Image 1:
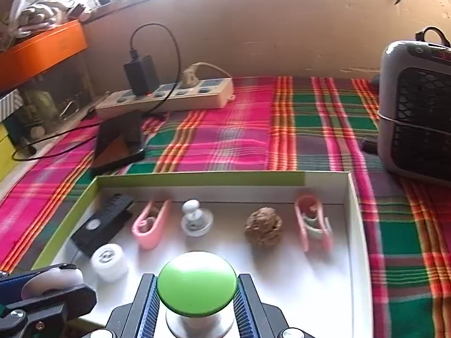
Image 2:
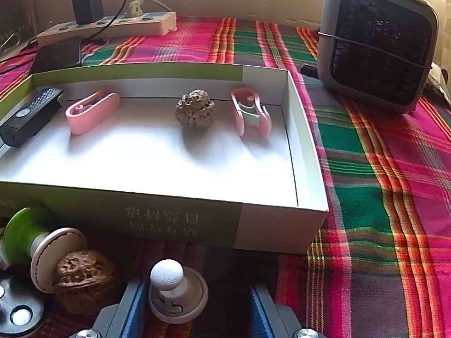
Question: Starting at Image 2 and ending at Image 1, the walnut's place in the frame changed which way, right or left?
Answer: right

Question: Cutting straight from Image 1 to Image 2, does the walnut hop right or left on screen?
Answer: left

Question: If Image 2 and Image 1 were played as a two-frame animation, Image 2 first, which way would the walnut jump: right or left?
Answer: right

